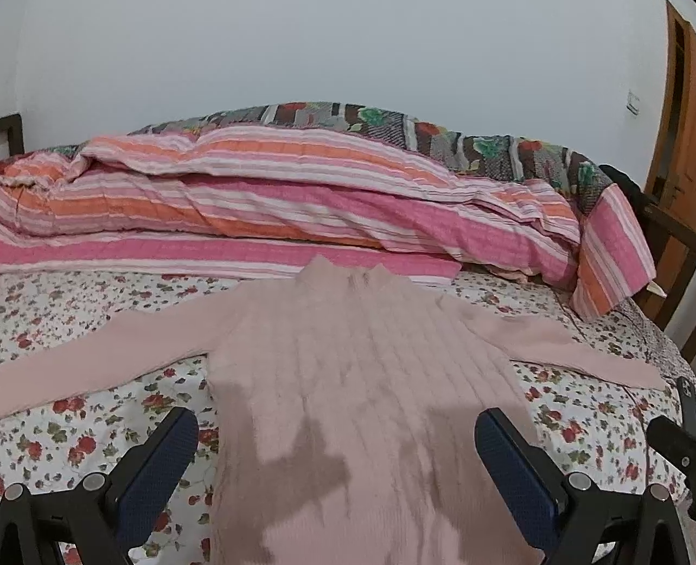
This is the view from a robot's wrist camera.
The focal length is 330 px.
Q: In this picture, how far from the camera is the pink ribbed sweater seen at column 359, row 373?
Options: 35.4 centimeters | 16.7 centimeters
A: 35.4 centimeters
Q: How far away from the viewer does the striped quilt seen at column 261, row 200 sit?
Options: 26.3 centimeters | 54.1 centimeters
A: 54.1 centimeters
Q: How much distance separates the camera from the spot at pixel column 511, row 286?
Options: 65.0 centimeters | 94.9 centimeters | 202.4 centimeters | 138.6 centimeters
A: 65.0 centimeters
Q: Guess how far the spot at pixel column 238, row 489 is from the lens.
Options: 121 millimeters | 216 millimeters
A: 216 millimeters
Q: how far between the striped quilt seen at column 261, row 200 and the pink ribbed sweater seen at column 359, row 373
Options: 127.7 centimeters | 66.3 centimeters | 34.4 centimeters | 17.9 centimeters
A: 34.4 centimeters
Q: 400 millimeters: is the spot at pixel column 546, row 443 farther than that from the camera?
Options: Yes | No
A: No
